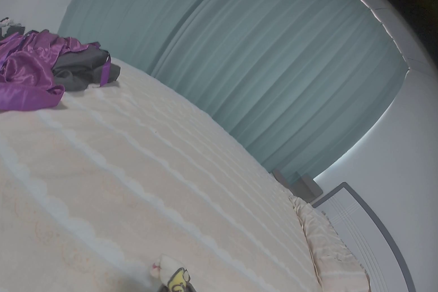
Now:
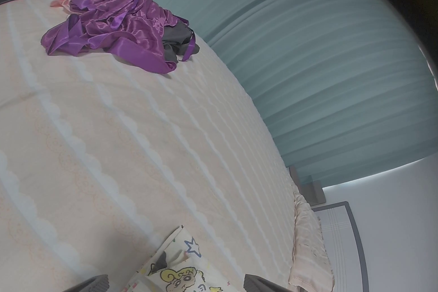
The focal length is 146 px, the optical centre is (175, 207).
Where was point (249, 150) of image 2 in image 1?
[219, 171]
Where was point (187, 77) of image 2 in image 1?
[102, 102]
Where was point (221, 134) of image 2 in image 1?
[160, 163]
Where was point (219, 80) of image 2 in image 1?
[161, 101]
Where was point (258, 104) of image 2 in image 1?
[219, 119]
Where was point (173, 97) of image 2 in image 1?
[57, 132]
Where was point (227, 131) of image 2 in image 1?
[174, 155]
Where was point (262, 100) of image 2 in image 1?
[221, 114]
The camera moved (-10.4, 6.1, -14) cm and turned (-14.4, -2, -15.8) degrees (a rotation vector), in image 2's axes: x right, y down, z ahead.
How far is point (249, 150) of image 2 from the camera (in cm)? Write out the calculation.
In image 1: (219, 171)
Lens distortion: too large to triangulate
Depth by eye: about 44.2 cm
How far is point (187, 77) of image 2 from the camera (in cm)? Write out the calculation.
In image 1: (102, 102)
Lens distortion: too large to triangulate
Depth by eye: about 31.6 cm
